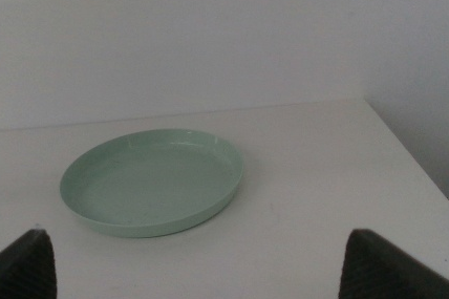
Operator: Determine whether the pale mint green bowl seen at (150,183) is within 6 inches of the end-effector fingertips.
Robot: No
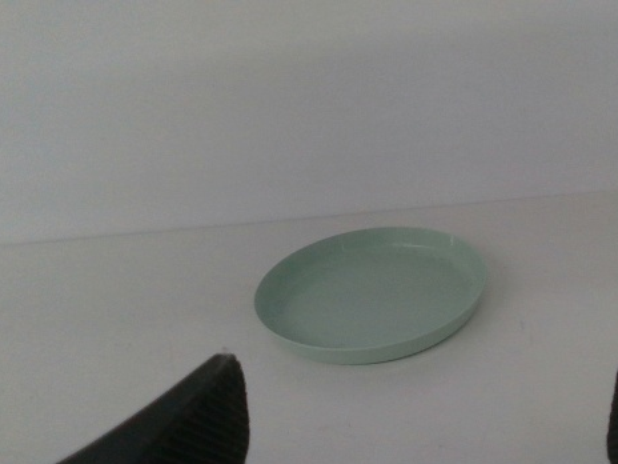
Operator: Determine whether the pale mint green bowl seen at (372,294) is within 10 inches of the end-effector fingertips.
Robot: No
